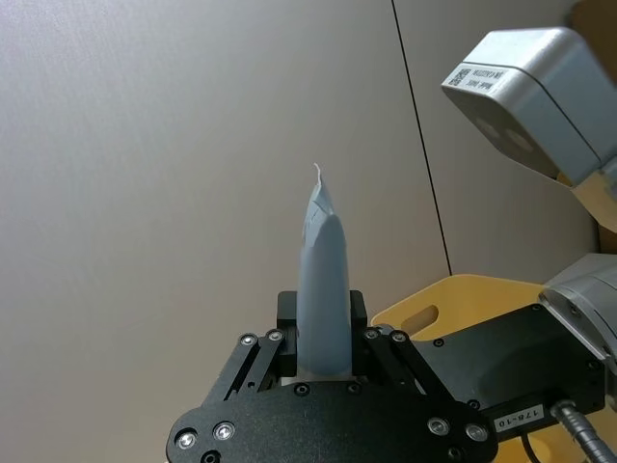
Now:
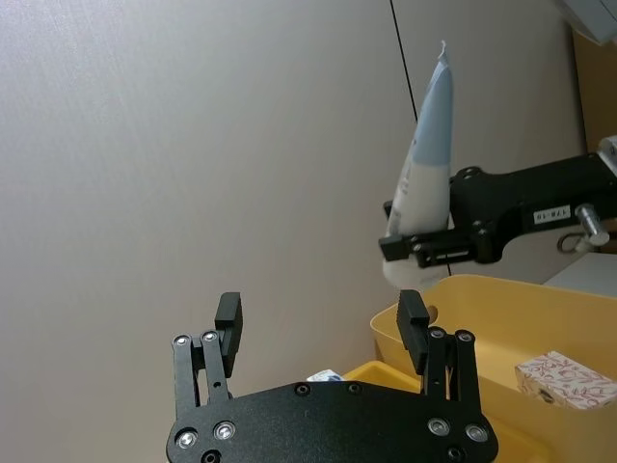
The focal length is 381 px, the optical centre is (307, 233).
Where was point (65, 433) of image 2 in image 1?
[66, 431]
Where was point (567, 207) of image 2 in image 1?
moved
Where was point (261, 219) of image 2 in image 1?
[262, 218]
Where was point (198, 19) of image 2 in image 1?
[199, 18]
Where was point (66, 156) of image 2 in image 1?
[67, 155]
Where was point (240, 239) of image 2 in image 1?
[241, 238]
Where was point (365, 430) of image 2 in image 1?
on the gripper
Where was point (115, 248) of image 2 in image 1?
[116, 247]
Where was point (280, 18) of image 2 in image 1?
[281, 18]
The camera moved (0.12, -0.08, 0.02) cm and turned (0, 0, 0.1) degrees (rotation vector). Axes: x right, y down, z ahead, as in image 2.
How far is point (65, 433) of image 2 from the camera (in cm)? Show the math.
In image 1: (66, 431)
Lens distortion: small
With the camera's turn undone = (66, 431) rotated by (0, 0, -0.1) degrees = (66, 431)
Disparity in y = 431 - 433 = -2 px, too small to triangulate
Estimated depth: about 37.1 cm
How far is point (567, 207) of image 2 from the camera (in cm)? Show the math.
In image 1: it moved, so can't triangulate
Estimated depth: about 23.4 cm
